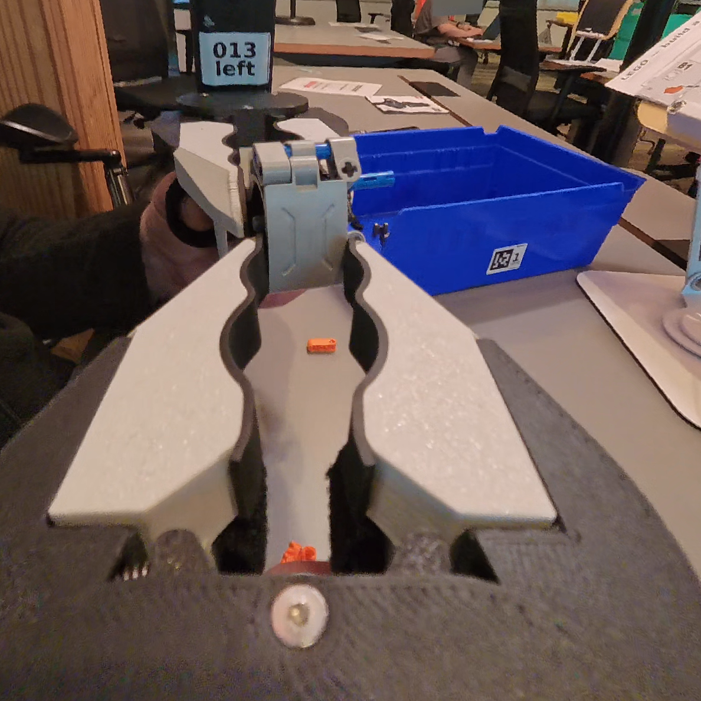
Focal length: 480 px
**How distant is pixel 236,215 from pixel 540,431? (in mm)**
Approx. 112 millimetres

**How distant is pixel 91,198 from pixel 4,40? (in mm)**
Approx. 211 millimetres

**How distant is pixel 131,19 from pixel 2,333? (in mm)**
Approx. 2541 millimetres

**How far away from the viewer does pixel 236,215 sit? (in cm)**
Approx. 14.9 centimetres

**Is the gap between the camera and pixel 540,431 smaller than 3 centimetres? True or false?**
False

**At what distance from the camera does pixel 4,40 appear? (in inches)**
Approx. 19.2 inches

